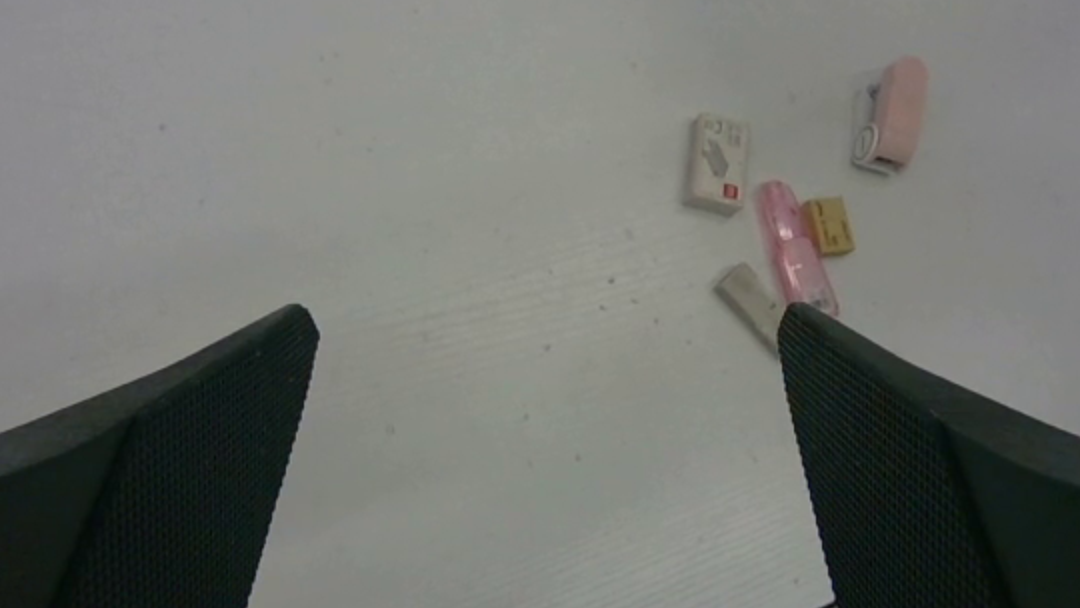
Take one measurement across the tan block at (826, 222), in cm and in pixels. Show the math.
True span ≈ 3.4 cm
Endpoints: (819, 198), (836, 255)
Span in the image = √((836 - 819)² + (255 - 198)²) = 59 px
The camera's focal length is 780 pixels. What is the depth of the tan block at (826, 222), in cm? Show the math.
Distance = focal length × true span / span in the image = 780 × 3.4 / 59 = 44.9 cm
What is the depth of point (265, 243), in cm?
38.1
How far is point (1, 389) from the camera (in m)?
0.336
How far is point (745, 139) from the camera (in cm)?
44.4
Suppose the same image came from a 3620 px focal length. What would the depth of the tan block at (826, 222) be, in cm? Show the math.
Distance = focal length × true span / span in the image = 3620 × 3.4 / 59 = 208.6 cm
